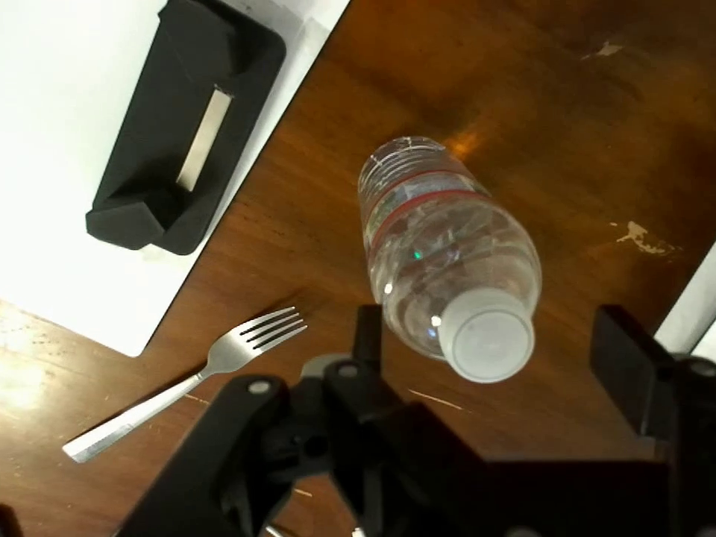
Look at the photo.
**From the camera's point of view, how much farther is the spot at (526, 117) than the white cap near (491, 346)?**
162 mm.

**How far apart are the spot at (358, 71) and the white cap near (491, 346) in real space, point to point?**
203 mm.

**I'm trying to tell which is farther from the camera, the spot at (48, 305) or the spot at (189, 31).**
The spot at (48, 305).

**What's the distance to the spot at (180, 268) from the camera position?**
348 mm.

